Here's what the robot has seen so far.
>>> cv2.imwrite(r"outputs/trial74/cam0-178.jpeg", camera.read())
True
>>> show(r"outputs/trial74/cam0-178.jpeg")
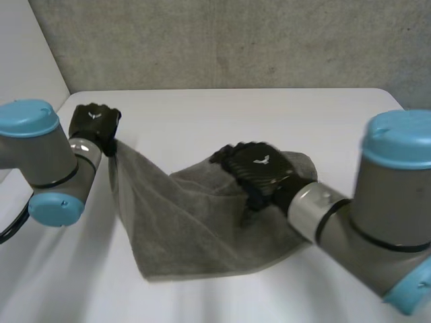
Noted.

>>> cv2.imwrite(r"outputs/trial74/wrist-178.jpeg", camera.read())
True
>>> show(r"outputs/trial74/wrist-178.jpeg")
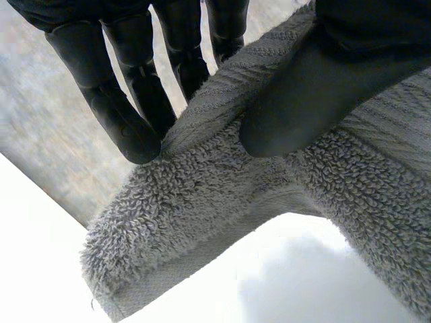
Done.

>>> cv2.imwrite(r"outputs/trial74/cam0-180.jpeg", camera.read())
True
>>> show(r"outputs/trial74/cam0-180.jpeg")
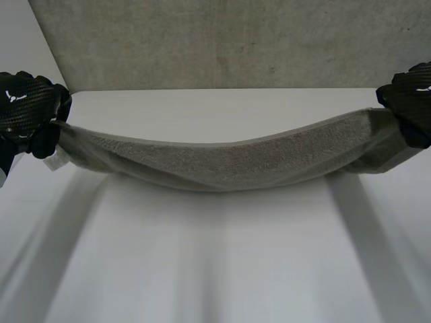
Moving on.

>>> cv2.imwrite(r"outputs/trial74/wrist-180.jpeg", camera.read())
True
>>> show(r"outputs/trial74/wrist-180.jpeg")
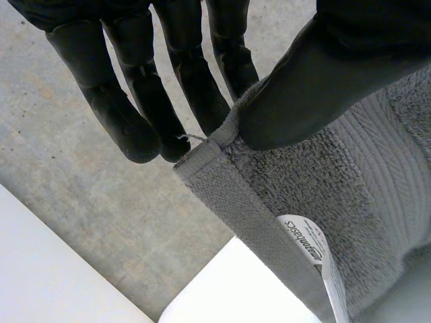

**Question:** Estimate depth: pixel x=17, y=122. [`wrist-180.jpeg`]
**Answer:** approximately 61.3 centimetres

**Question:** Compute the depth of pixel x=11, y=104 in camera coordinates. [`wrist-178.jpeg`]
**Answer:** approximately 50.2 centimetres

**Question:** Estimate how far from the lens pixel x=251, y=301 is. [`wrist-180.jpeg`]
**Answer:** approximately 45.4 centimetres

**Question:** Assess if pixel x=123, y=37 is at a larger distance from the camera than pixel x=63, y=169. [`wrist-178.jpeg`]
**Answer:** no

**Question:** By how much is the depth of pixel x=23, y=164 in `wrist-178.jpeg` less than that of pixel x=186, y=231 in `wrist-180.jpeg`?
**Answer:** 17.1 centimetres

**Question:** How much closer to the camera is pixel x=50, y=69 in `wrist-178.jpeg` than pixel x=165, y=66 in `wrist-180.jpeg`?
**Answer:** 18.5 centimetres

